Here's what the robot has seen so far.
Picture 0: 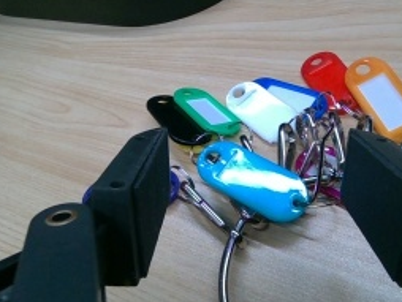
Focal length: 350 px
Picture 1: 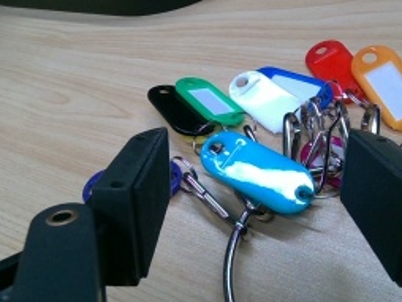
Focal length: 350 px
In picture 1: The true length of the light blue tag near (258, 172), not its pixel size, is five centimetres.
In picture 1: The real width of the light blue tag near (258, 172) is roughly two centimetres.
